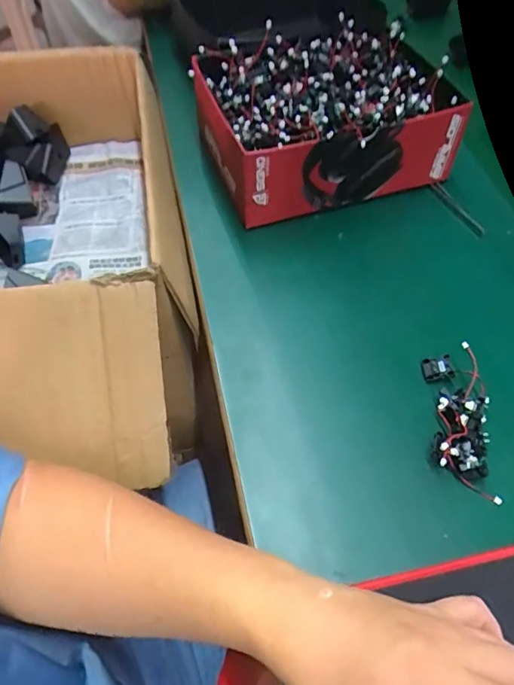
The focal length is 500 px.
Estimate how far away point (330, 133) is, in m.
0.48
